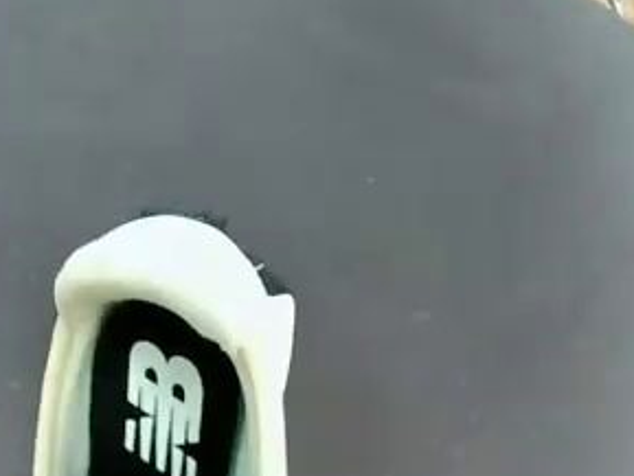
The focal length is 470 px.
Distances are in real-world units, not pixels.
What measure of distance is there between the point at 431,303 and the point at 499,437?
0.273 ft

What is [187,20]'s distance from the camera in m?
0.244

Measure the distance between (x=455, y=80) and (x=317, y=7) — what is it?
0.090m

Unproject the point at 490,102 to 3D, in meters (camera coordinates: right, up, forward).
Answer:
(0.111, 0.087, 0.268)

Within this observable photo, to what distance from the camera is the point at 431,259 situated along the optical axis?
0.776 feet

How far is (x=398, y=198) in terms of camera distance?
24.0 cm

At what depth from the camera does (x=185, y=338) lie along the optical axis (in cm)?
16.5

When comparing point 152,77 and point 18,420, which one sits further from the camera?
point 152,77

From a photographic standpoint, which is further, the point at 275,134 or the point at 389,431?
the point at 275,134

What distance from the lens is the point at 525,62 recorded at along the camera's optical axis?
0.933ft

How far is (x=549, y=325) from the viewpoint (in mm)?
244

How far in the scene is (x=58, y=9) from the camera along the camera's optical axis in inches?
9.21

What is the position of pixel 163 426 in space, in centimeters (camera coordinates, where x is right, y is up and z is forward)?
(-5.7, -7.1, 15.8)

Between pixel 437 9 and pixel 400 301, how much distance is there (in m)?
0.196

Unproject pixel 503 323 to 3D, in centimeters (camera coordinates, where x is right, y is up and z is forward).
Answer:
(10.4, -4.0, 23.8)

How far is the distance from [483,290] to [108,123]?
0.702 feet

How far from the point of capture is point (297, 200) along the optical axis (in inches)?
9.03

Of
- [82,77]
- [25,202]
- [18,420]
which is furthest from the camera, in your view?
[82,77]

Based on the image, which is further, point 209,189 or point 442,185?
point 442,185

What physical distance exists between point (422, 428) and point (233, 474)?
105 mm

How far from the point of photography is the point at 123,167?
8.56 inches

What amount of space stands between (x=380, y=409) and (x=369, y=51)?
7.68 inches

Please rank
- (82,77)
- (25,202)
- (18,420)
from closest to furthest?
(18,420), (25,202), (82,77)
